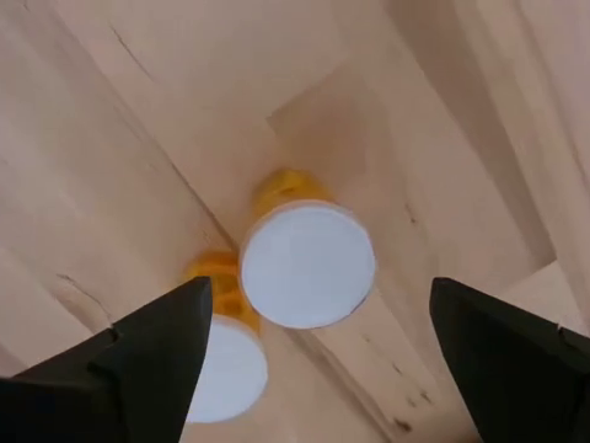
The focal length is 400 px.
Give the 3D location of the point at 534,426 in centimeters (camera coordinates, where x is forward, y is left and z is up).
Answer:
(6.9, -4.2, -3.6)

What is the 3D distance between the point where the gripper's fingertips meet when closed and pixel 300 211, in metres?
0.03

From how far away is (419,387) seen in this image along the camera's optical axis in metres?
0.24

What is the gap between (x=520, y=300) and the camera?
22.6 centimetres

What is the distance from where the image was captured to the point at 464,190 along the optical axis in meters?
0.20

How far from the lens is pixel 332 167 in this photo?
190 mm

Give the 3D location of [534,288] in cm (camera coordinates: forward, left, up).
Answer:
(22.4, -13.4, -3.8)

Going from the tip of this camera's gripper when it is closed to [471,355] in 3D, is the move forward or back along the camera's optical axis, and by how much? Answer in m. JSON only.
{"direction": "back", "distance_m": 0.022}

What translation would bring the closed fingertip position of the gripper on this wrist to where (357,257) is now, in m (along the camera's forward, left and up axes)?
(0.022, -0.011, 0.007)

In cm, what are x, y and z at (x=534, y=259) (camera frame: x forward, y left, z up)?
(21.7, -13.0, -2.0)

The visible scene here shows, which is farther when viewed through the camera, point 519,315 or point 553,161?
point 553,161

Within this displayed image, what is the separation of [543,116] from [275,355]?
18.4 centimetres

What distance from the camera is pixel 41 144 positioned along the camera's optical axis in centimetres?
17.5

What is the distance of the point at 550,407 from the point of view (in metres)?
0.07

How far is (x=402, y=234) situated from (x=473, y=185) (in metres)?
0.04

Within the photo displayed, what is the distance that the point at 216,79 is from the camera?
0.565 feet

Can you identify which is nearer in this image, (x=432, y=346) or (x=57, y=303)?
(x=57, y=303)

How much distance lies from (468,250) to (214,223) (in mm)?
134

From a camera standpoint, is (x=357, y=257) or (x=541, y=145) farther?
(x=541, y=145)

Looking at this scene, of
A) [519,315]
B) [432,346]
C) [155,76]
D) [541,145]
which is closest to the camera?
[519,315]

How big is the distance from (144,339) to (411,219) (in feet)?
0.53

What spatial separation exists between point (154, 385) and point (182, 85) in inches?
5.38

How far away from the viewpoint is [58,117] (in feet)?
0.56

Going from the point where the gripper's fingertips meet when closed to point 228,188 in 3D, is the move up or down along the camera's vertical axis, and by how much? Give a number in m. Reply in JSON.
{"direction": "up", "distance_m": 0.034}

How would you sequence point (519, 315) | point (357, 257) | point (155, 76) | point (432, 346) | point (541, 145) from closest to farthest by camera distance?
point (519, 315), point (357, 257), point (155, 76), point (541, 145), point (432, 346)

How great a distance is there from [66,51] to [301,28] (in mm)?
98

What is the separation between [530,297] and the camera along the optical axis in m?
0.23
